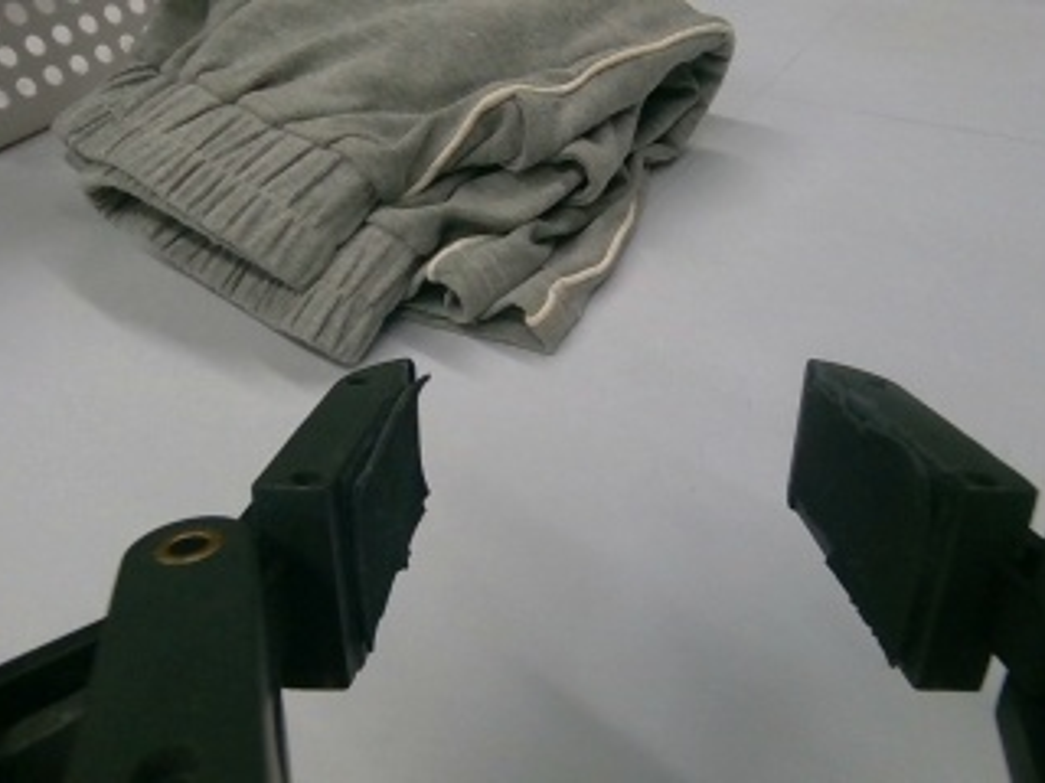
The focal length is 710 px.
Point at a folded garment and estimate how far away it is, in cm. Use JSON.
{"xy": [416, 148], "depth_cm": 24.0}
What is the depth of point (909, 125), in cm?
28.9
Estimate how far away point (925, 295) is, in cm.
21.9
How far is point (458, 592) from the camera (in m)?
0.17
